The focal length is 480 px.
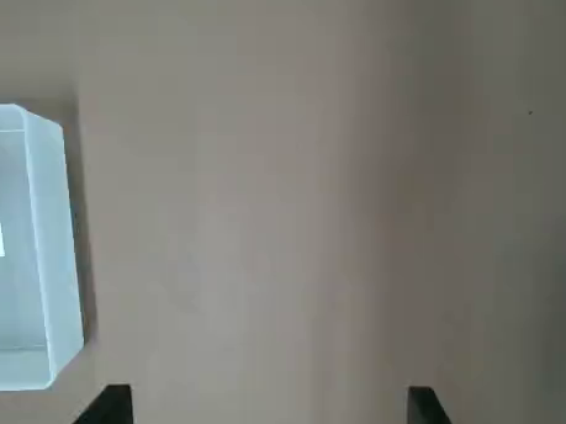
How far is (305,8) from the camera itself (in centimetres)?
60.2

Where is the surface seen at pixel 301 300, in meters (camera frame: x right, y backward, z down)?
(0.025, -0.630, 0.117)

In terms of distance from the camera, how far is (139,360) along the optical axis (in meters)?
0.646

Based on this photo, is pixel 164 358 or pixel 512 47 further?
pixel 164 358

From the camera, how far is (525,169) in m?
0.606

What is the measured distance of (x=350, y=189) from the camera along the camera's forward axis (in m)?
0.617

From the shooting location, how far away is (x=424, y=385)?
2.076ft

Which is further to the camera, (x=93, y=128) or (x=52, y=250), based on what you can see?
(x=93, y=128)

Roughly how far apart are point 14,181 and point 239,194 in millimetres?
294

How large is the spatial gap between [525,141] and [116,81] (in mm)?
524

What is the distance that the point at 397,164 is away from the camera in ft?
2.008

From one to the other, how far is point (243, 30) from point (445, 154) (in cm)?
29.8

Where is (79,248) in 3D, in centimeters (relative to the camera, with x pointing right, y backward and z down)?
(-26.8, -63.6, 4.9)

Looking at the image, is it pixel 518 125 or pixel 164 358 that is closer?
pixel 518 125

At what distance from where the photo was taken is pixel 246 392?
0.643m

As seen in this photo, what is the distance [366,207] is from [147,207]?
285 mm

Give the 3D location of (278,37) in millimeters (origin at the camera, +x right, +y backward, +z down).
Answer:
(-6, -606, -216)

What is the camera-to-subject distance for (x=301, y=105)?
2.005 feet

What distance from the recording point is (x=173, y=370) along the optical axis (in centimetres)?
64.5

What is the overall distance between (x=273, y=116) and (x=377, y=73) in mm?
142

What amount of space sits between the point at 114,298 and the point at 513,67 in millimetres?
596
